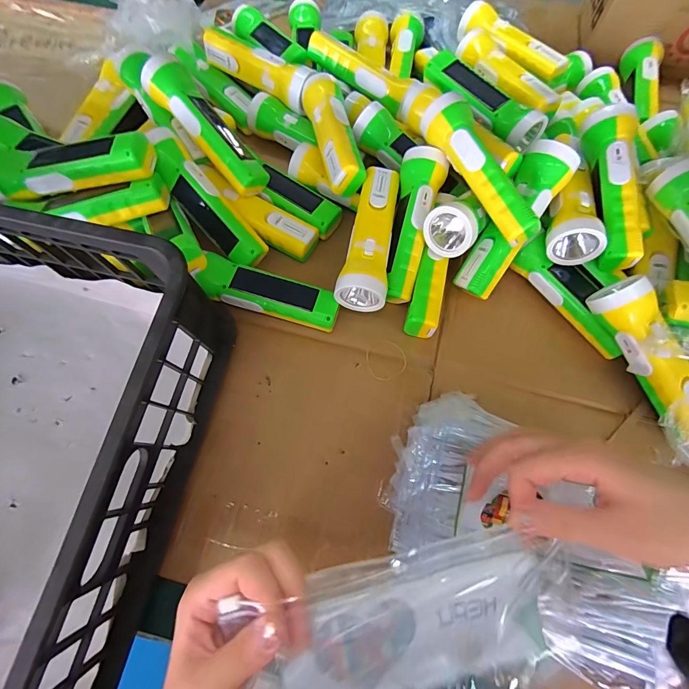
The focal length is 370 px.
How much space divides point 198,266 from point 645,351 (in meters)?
0.431

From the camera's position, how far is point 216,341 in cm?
37.1

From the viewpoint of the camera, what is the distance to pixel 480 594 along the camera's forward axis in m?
0.230

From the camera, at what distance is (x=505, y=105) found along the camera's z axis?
431mm

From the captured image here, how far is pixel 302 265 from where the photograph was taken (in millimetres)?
456

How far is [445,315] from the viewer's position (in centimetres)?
42.6

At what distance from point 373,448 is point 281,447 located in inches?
3.63

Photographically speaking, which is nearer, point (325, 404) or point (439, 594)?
point (439, 594)

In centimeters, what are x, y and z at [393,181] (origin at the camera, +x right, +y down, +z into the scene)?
(5.5, -18.5, 41.8)

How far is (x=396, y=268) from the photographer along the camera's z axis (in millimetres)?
394

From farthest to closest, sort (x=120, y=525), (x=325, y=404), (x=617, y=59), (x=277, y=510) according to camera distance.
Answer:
1. (x=617, y=59)
2. (x=325, y=404)
3. (x=277, y=510)
4. (x=120, y=525)

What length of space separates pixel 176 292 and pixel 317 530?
0.245 metres

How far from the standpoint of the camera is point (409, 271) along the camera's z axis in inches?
15.54

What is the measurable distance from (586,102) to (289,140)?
1.341 feet

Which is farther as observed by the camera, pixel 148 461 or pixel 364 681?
pixel 148 461

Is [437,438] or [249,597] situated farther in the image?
[437,438]

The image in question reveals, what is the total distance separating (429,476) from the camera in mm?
344

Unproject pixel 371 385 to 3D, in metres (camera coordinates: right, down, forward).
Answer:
(0.029, 0.043, 0.390)

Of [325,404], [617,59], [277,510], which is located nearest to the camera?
[277,510]

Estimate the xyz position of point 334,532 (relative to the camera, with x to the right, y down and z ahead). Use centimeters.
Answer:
(-0.9, 17.6, 34.5)

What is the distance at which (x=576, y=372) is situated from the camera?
402 millimetres

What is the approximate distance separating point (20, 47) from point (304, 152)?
562 millimetres

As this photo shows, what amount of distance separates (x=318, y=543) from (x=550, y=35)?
35.98 inches
